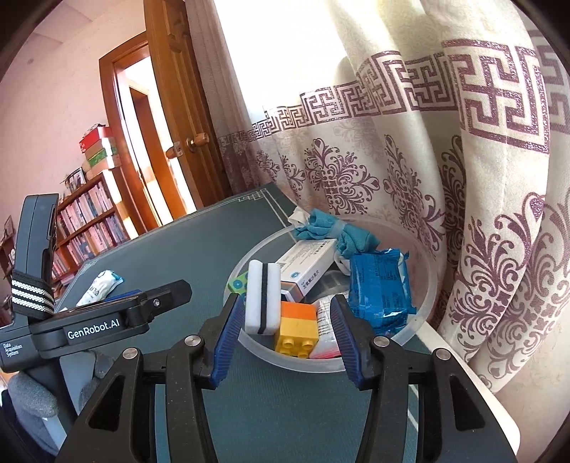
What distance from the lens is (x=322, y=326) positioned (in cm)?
17.2

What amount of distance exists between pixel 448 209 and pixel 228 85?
103.1cm

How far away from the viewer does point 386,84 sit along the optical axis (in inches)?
4.54

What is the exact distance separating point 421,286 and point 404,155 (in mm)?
123

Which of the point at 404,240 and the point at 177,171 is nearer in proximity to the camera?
the point at 404,240

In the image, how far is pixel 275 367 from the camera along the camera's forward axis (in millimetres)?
175

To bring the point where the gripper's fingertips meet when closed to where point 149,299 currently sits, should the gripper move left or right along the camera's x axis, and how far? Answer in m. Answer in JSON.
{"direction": "left", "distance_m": 0.091}

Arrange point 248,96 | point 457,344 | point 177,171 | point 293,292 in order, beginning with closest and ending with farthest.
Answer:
point 457,344 < point 293,292 < point 248,96 < point 177,171

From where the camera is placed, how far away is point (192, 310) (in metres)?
0.26

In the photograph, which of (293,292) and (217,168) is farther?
(217,168)

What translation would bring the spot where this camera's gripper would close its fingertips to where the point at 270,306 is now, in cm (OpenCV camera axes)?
(-1.3, 1.4, 3.7)

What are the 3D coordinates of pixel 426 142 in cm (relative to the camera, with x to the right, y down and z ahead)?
(10.3, -7.2, 12.5)

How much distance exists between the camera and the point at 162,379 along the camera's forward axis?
0.198 feet

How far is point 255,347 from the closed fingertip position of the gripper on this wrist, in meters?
0.06

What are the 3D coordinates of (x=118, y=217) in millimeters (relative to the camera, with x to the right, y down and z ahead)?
(-1094, -154, 1124)

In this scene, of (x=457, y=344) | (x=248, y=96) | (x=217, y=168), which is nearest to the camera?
(x=457, y=344)

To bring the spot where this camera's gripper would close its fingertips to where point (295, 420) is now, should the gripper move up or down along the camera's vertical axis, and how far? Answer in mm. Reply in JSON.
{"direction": "down", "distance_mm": 102}

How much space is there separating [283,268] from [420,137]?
19.4cm

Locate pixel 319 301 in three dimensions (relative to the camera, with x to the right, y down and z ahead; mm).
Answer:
(30, 55, 196)

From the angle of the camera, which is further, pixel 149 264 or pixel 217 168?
pixel 217 168

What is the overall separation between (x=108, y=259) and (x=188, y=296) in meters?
0.59

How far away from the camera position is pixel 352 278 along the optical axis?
187 mm

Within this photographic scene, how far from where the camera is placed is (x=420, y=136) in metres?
0.12

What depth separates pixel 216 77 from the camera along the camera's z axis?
0.79 metres

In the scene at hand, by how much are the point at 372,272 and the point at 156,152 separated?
2.58 metres

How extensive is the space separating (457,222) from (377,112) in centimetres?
12.6

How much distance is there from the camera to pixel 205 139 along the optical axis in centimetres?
69.8
